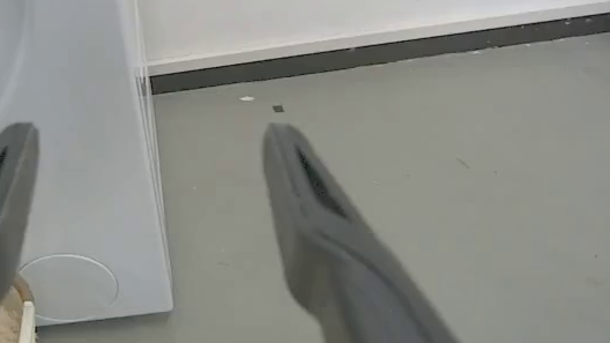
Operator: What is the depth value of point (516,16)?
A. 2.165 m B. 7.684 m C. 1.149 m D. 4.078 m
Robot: C
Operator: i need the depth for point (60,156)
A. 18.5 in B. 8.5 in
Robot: A
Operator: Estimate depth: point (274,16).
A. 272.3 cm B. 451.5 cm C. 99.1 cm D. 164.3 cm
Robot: C
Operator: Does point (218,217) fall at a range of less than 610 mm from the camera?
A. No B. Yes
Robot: A
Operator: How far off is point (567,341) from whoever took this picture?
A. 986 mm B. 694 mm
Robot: B
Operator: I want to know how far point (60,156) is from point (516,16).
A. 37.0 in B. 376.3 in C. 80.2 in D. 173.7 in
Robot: A
